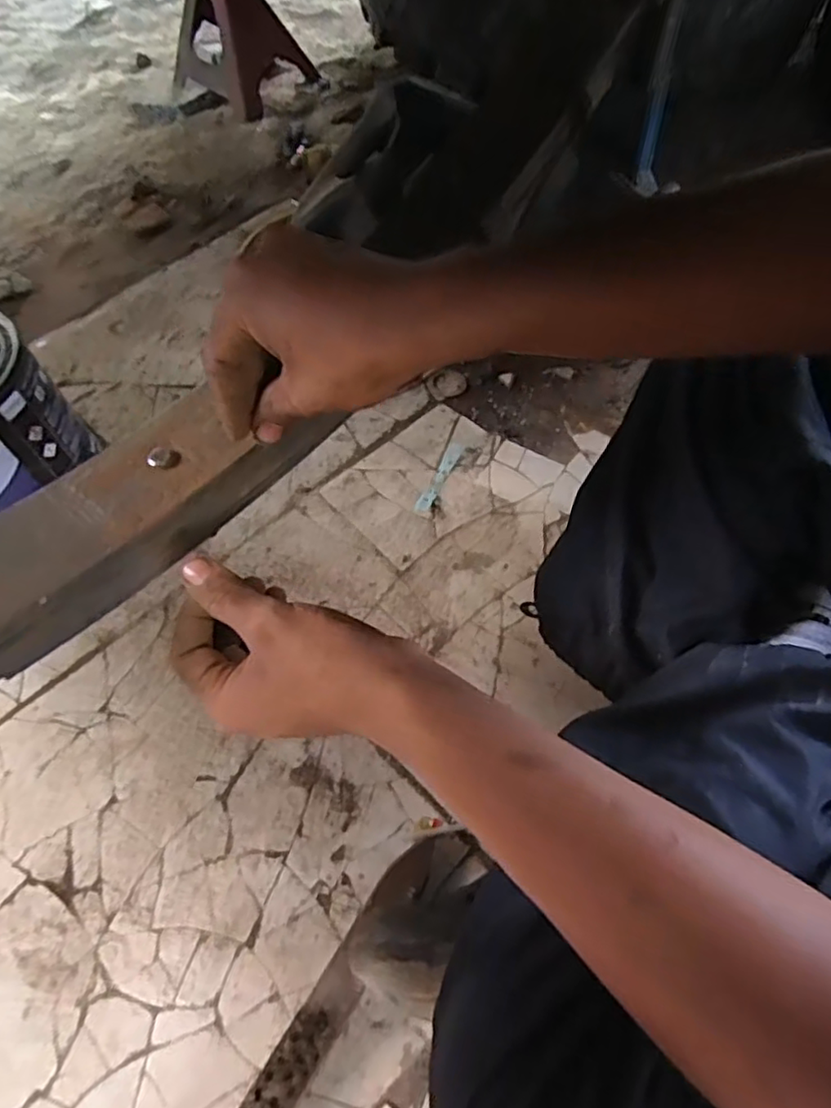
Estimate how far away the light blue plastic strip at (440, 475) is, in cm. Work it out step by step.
Opposite edges: (461, 444), (421, 515)
Real size ≈ 8.5 cm
Size in the image = √((461 − 421)² + (515 − 444)²) = 81 px
Focal length ≈ 650 px
Distance = focal length × real size ÷ size in the image = 650 × 8.5 ÷ 81 = 68.2 cm
